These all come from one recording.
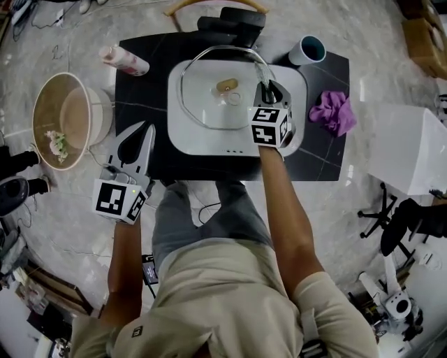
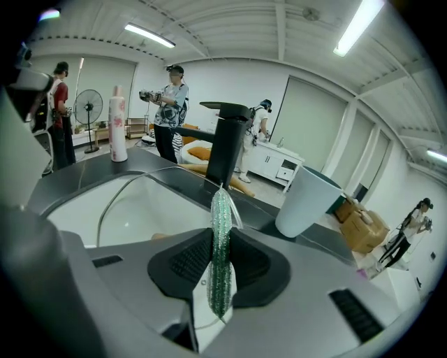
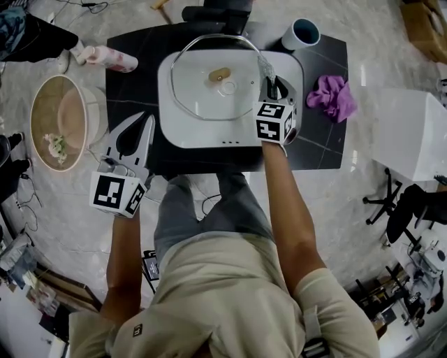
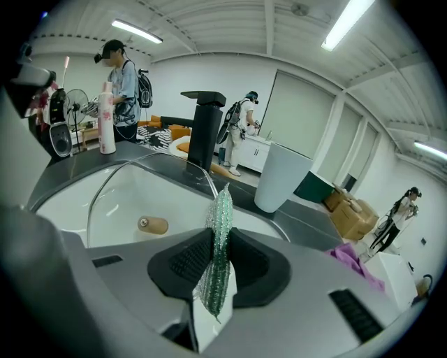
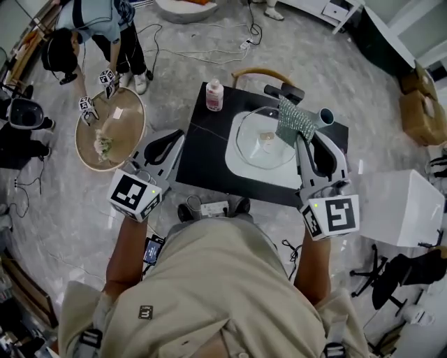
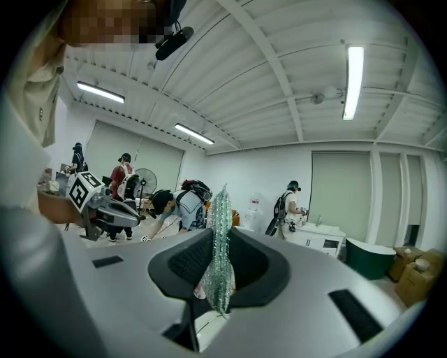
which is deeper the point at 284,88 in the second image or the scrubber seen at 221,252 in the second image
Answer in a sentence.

That would be the point at 284,88 in the second image.

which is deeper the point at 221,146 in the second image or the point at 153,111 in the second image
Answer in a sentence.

I'd go with the point at 153,111 in the second image.

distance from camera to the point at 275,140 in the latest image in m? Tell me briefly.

Close to 2.60 metres.

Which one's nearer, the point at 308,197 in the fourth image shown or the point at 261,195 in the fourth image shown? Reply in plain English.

The point at 261,195 in the fourth image shown, it seems.

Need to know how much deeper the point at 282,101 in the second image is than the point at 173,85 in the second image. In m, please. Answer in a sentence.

Depth difference is 0.77 metres.

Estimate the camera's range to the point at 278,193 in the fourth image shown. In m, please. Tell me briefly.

0.18 metres from the camera.

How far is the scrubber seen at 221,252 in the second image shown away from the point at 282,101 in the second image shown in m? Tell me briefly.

About 2.81 metres apart.

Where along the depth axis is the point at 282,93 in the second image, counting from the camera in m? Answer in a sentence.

It's about 1.78 metres away.

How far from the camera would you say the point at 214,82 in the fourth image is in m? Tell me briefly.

About 2.06 metres.

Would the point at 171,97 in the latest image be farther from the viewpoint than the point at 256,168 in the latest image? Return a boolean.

False

